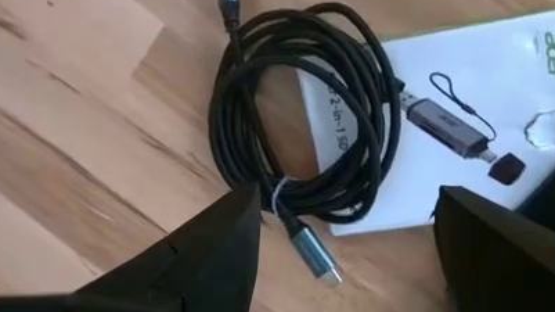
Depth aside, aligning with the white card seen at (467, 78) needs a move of 5.5 centimeters right and 0.6 centimeters up.
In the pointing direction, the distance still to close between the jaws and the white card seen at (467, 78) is 8.8 centimeters.
